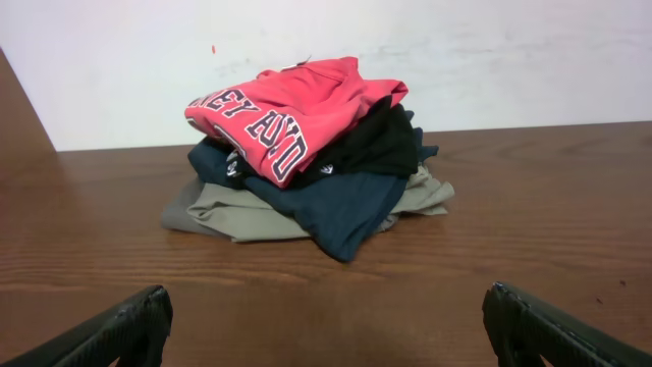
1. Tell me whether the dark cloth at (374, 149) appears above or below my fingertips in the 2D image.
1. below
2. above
2
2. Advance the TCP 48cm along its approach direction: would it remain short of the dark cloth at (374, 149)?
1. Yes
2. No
2
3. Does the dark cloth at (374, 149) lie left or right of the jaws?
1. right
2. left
1
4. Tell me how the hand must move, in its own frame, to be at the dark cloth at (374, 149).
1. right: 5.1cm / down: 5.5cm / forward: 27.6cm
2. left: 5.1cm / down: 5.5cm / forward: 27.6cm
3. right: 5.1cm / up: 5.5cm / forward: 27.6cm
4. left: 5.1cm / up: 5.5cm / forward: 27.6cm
1
